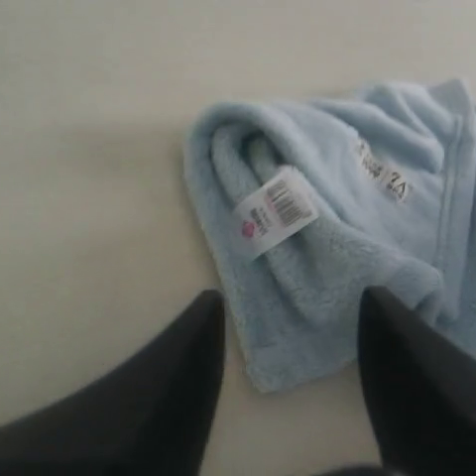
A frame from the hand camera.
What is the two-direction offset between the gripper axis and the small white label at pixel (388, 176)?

64 millimeters right and 20 millimeters down

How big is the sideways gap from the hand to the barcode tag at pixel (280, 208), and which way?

8 millimeters left

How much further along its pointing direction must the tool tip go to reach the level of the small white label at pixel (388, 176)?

223 millimeters

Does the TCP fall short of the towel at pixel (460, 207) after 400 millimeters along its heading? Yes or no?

no

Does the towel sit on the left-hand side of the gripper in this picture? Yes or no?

no

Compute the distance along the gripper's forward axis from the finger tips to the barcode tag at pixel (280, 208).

146 millimeters

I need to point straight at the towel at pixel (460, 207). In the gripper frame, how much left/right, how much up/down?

120 millimeters right and 47 millimeters down

